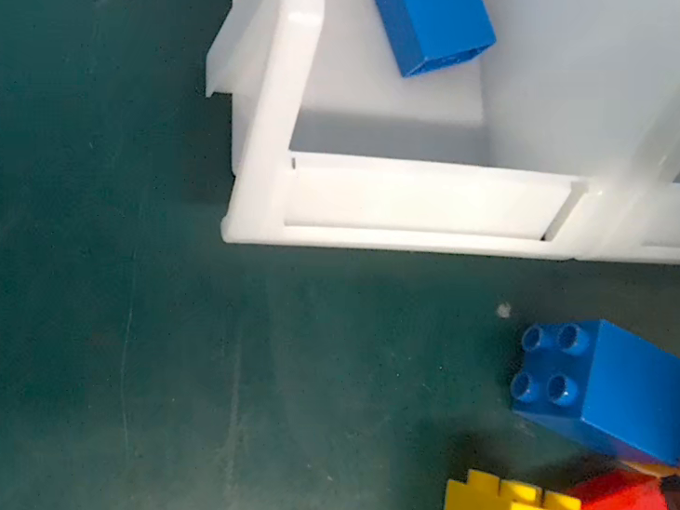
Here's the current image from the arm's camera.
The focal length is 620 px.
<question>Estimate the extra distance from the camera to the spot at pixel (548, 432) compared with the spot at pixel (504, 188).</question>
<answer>51mm.</answer>
